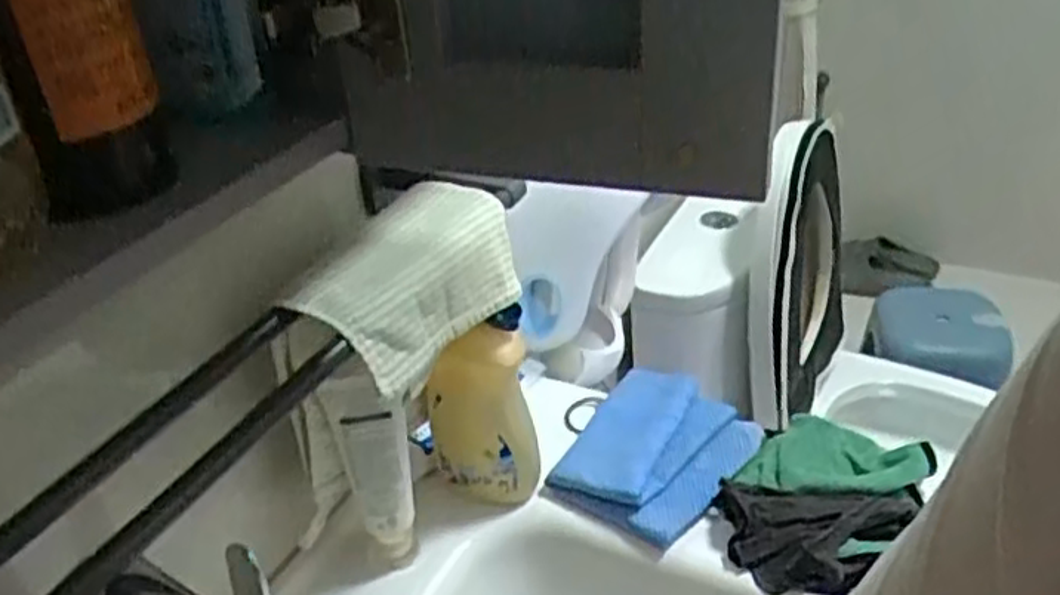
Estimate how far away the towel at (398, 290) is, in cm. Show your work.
Endpoints: (347, 341), (503, 205)
Actual size ≈ 13.7 cm
Apparent size = √((503 - 347)² + (341 - 205)²) = 207 px
Focal length ≈ 930 px
Distance = focal length × actual size / apparent size = 930 × 13.7 / 207 = 61.6 cm
